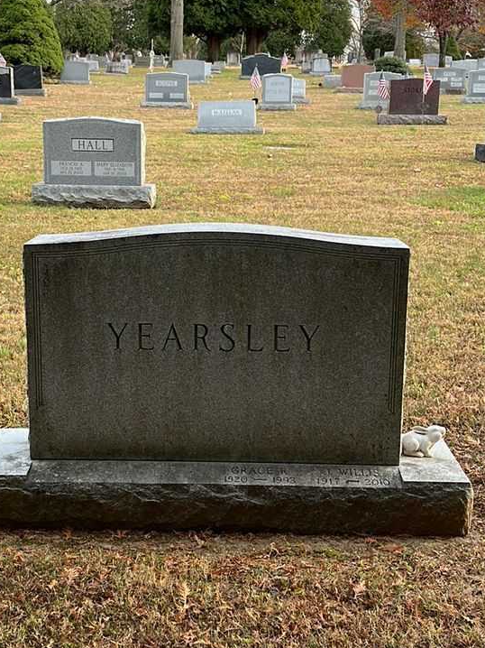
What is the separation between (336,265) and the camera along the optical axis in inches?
137

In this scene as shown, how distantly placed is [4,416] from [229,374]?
5.23 ft

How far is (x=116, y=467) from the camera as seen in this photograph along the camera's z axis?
356 cm

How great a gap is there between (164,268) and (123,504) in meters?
0.90

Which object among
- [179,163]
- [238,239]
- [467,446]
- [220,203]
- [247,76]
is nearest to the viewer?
[238,239]

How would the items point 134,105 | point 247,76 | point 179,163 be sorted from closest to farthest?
1. point 179,163
2. point 134,105
3. point 247,76

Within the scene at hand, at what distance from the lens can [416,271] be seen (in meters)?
7.78

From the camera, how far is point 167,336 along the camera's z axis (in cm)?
351

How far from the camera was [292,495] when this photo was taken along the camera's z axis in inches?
138

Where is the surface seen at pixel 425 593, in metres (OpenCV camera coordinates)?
(0.62, 0.90, 3.17)

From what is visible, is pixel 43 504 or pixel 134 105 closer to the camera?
pixel 43 504

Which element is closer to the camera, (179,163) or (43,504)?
(43,504)

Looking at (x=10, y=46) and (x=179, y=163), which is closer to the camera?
(x=179, y=163)

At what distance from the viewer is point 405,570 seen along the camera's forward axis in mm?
3324

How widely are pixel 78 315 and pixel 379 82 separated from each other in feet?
78.1

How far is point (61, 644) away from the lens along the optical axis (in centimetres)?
284

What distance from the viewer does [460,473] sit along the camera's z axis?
3.60 m

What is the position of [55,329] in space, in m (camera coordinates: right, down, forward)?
(-0.71, 0.02, 3.49)

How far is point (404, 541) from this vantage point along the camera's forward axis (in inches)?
140

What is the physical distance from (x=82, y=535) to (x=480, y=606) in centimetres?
145

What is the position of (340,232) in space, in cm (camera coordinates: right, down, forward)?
(96, -90, 915)

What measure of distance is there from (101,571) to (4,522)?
52 centimetres

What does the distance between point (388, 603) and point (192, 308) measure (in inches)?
49.1
